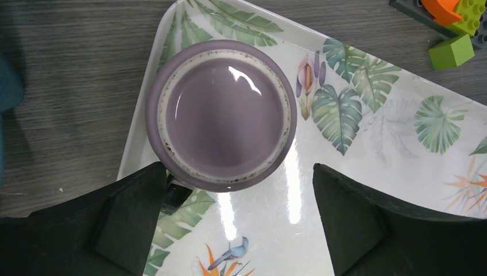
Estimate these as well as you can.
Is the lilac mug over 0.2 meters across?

No

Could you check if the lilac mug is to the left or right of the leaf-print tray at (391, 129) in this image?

Left

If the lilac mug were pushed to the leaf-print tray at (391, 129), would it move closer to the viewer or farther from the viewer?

Farther

